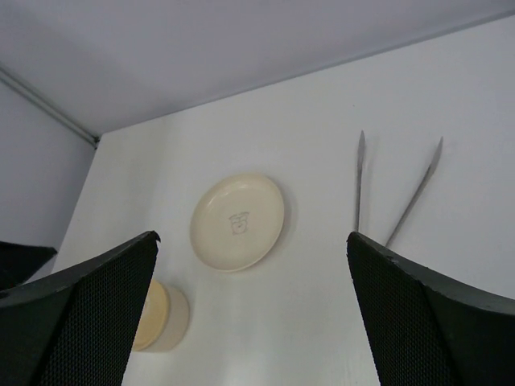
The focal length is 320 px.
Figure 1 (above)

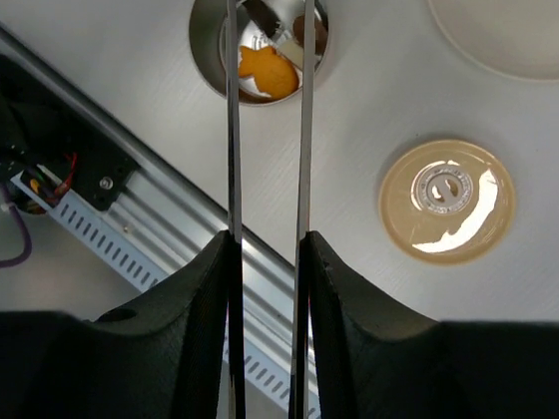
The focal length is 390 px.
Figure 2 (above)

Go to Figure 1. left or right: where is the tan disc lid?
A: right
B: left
B: left
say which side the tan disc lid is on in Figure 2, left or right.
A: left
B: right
B: right
